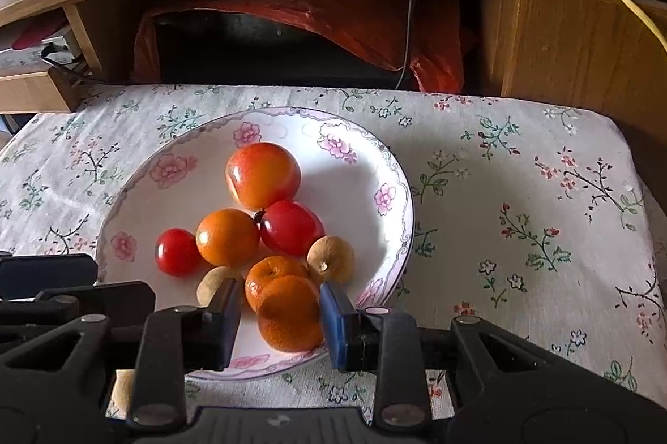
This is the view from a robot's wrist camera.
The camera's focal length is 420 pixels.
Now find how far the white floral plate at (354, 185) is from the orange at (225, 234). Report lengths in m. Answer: 0.080 metres.
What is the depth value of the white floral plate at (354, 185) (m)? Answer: 0.243 metres.
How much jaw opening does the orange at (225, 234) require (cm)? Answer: 3.4 centimetres.
